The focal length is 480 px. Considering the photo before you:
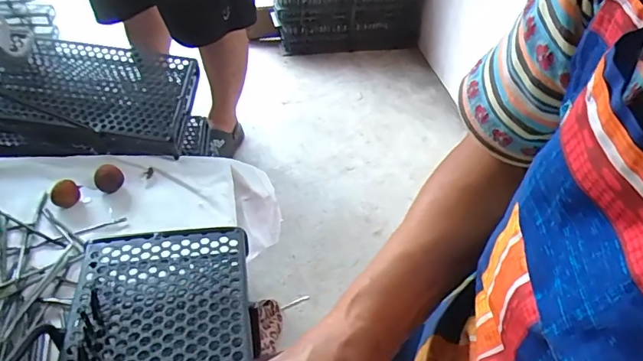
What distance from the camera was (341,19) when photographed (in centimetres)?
227.9

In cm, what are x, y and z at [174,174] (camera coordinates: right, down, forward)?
(-20.4, -0.8, 66.8)

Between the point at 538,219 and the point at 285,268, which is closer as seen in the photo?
the point at 538,219

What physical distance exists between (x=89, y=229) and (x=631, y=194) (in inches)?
22.84

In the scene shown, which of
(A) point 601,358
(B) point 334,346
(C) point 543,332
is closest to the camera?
(A) point 601,358

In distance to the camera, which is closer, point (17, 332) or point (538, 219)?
point (538, 219)

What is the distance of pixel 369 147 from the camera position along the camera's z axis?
1.72 metres

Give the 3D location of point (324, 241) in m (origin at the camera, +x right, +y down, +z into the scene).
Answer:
(0.008, 0.172, 1.358)

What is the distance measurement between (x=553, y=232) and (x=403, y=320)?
0.517 ft

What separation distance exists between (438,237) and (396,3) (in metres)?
2.12

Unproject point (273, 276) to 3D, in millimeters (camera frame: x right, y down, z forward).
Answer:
(-123, 247, 1237)

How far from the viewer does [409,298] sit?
1.006ft

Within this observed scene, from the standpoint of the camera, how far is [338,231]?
1.39 m

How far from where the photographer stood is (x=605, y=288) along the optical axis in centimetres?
13.8

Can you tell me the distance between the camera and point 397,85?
2079mm

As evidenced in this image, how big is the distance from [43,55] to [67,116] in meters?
0.13

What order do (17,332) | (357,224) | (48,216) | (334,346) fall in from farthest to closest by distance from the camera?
(357,224) → (48,216) → (17,332) → (334,346)

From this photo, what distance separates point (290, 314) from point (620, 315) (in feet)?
3.51

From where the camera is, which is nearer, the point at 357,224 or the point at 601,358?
the point at 601,358

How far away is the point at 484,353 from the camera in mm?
260

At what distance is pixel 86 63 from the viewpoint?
0.73 metres

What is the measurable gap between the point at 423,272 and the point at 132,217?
1.362ft

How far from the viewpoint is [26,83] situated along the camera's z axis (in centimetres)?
70.1
